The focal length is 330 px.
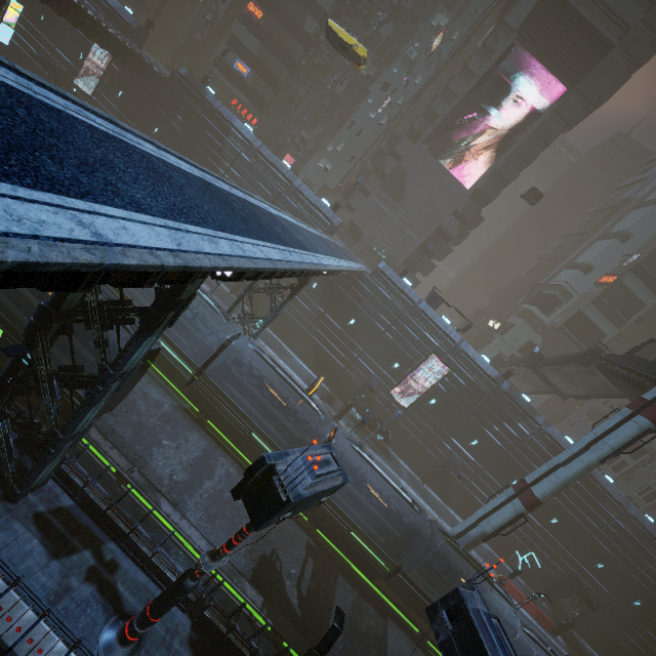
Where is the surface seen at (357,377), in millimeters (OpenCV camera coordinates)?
(3215, 5470, 36094)

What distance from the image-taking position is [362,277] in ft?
112

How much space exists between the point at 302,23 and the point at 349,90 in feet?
29.3

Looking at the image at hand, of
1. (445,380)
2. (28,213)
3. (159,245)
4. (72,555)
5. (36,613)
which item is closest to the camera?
(28,213)

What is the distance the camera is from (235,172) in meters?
34.9

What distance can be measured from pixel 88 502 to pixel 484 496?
36818 mm

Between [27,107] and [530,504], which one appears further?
[530,504]

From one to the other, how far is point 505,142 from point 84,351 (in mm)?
66562

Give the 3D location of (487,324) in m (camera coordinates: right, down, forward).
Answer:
(28.08, -0.63, 57.78)

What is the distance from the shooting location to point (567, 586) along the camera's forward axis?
34.6m

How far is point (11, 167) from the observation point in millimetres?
3410

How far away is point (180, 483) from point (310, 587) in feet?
30.0

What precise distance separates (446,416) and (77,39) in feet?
188

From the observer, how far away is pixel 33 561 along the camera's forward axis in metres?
10.4

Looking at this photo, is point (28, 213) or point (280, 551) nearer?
point (28, 213)

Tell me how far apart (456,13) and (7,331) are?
53.9 metres

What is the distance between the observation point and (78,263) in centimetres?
305

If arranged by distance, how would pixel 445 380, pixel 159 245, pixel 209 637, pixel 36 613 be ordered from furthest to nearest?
pixel 445 380
pixel 209 637
pixel 36 613
pixel 159 245

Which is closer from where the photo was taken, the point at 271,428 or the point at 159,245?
the point at 159,245

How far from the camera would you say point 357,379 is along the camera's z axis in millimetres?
36188

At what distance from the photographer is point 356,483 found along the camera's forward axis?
2078 cm

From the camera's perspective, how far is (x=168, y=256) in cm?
442

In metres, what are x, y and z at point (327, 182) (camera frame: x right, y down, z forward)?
(-0.07, -20.06, 45.38)
